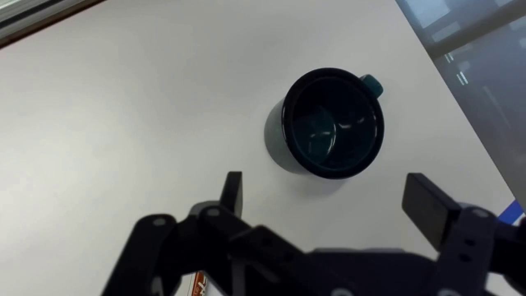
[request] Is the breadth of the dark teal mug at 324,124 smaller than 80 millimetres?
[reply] No
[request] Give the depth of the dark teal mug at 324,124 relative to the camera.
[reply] 353 millimetres
